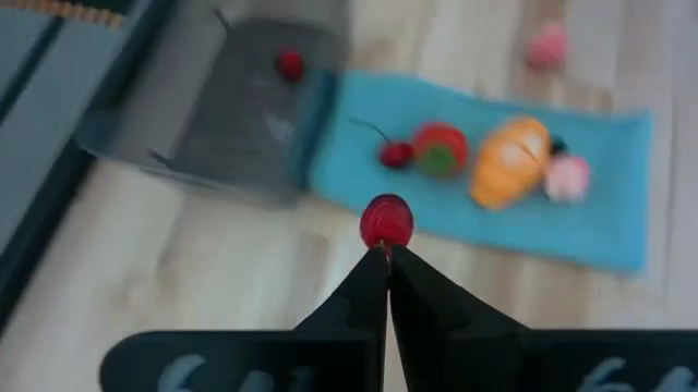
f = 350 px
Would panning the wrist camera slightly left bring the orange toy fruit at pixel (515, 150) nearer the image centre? no
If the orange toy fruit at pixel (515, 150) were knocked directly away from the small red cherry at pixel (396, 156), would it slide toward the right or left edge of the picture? right
